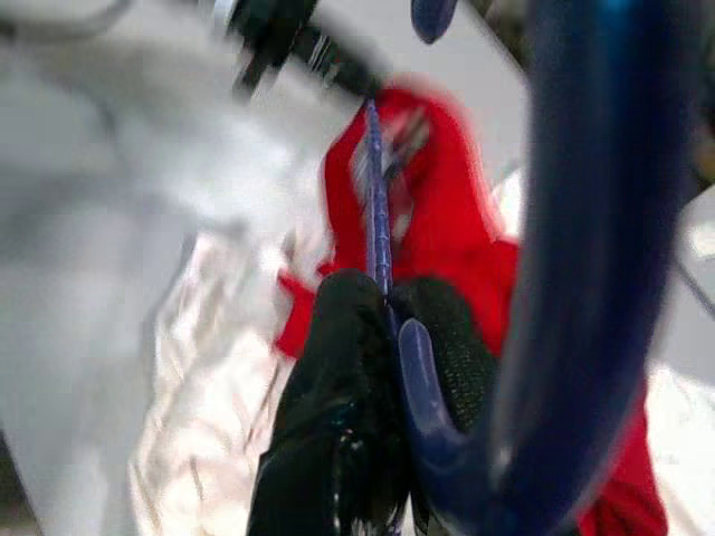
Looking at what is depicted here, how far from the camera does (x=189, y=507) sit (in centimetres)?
20.9

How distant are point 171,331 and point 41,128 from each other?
7.34 inches

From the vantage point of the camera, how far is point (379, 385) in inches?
2.42

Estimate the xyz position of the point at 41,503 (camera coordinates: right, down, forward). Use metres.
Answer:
(-0.153, 0.116, 0.222)

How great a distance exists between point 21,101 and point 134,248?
0.467ft

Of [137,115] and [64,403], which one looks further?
[137,115]

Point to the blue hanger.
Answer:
(581,257)

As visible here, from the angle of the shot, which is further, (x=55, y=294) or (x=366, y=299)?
(x=55, y=294)

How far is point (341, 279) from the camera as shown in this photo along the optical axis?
0.087 m

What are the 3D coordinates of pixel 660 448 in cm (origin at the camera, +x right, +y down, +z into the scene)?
(25.4, 15.1, 37.4)

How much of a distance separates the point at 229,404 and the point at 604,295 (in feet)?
0.721

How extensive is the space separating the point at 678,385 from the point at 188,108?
1.646 feet

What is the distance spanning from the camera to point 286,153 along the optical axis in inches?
15.54

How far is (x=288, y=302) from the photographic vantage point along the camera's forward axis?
11.87 inches

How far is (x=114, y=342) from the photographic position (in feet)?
0.869

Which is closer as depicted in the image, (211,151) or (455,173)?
(455,173)

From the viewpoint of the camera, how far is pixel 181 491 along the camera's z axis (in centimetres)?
21.4

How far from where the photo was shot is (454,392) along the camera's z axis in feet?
0.212
